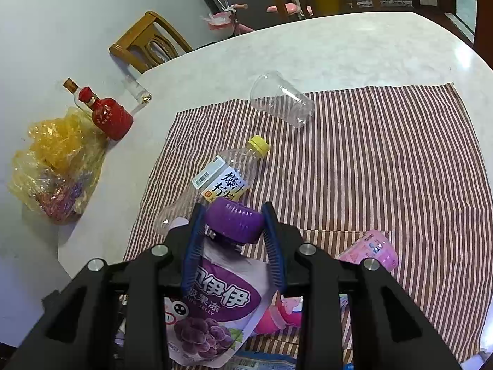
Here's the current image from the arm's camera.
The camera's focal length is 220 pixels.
To make the purple grape-jelly pouch's bounding box enclose the red bottle at pixel column 110, row 117 as well, do you extend it on the left or right side?
A) left B) right
A) left
In the camera's view, should the gripper head left or right to get from the purple grape-jelly pouch to the red bottle at pixel column 110, row 117?
A) right B) left
B) left
Which of the red bottle at pixel column 110, row 117 or the ribbed purple cap at pixel column 241, row 224 could a straight wire from the camera reach only using the longer length?
A) the ribbed purple cap B) the red bottle
B) the red bottle
Is `depth(the purple grape-jelly pouch) - depth(the red bottle at pixel column 110, row 117)` negative or positive?
A) negative B) positive
A) negative
